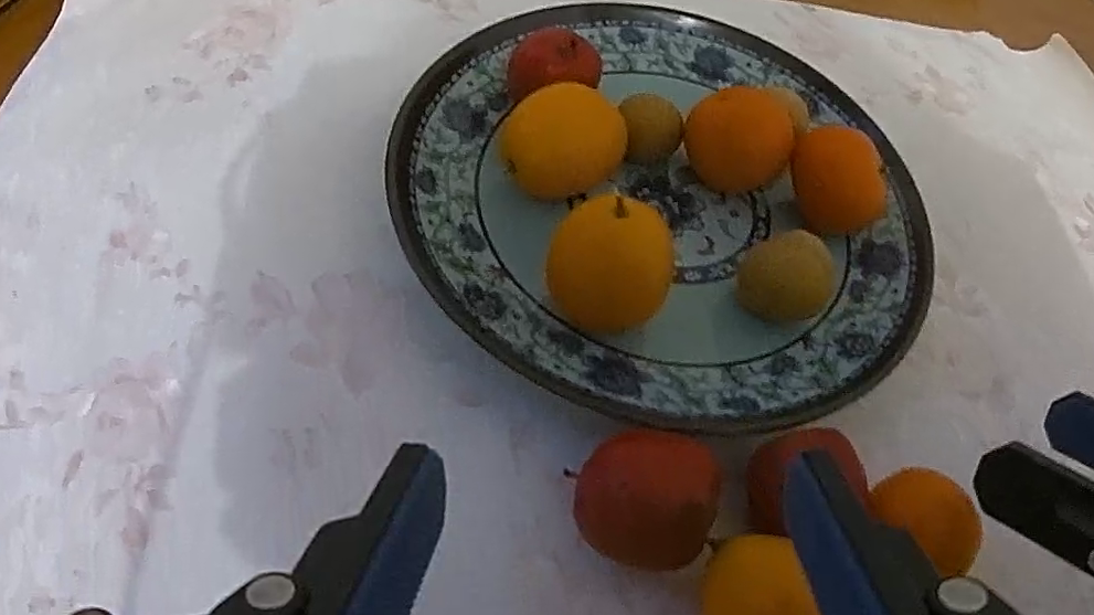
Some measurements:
| less depth (the large orange @ [612, 254] vs the red apple @ [550, 55]) | the large orange |
| the blue-patterned plate @ [703, 369] observed depth | 0.18 m |
| breadth of the large orange @ [612, 254] | 0.03 m |
